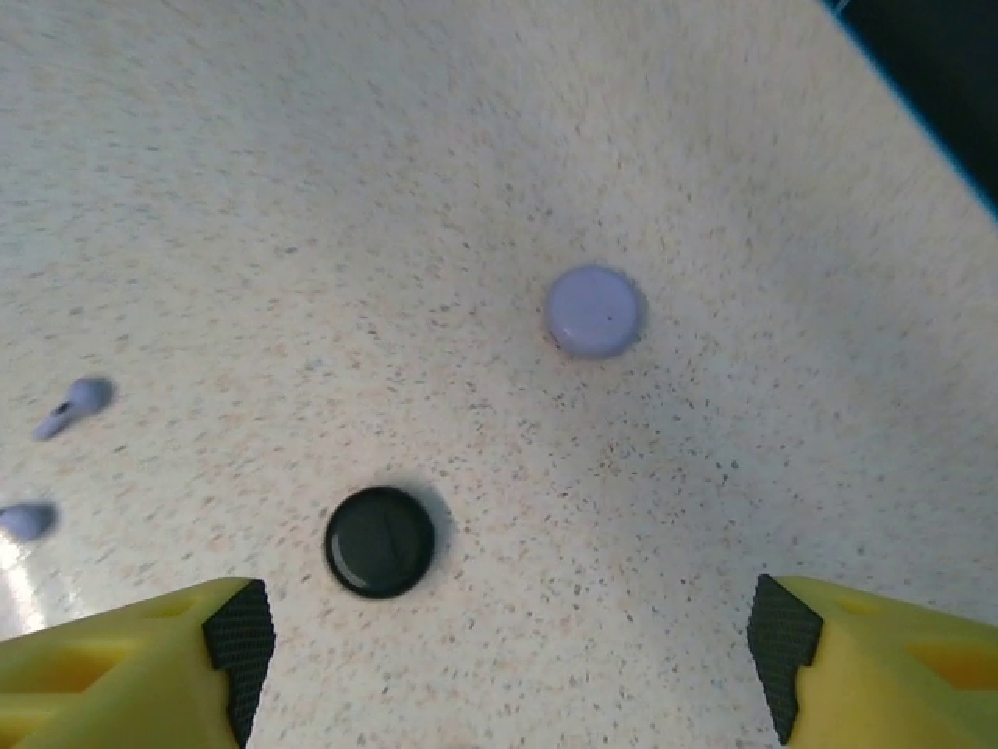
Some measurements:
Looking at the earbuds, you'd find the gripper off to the right in this shot.
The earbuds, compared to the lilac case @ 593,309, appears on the left side in the image.
